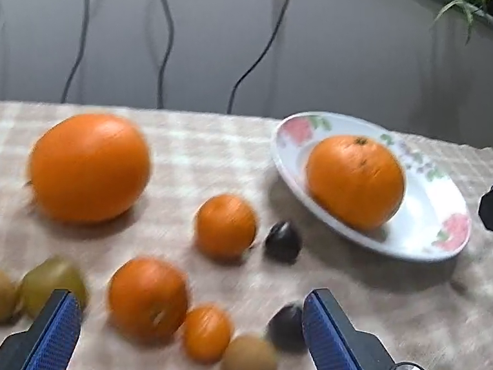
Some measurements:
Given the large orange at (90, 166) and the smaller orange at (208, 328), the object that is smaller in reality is the smaller orange.
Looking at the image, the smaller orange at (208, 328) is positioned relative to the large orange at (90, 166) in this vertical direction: down.
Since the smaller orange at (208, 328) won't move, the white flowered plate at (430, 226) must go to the left in the image to meet it.
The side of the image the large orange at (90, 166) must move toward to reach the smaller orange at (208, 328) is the right.
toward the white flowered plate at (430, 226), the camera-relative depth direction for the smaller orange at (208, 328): farther
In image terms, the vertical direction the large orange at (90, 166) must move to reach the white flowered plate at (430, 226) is down.
